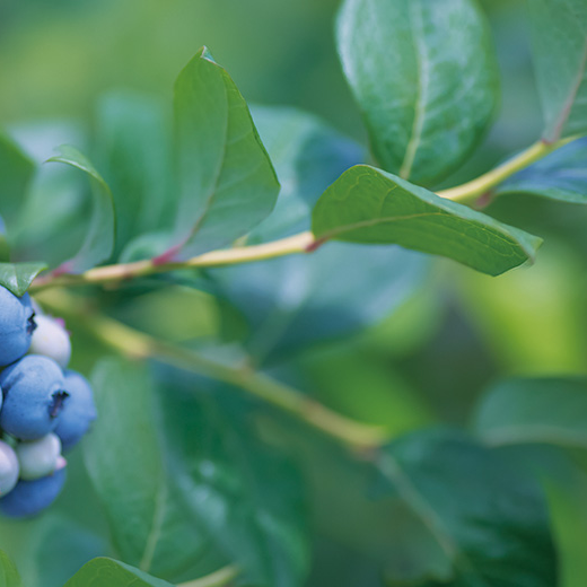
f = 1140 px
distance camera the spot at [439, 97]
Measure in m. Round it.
About 0.21 m.
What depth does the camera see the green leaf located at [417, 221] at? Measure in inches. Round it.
About 7 in.
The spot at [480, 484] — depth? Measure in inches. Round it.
About 9 in.
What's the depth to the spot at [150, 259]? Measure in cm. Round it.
About 21 cm.
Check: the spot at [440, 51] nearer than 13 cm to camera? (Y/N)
N.
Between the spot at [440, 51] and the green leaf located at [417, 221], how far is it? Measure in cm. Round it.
About 5 cm.
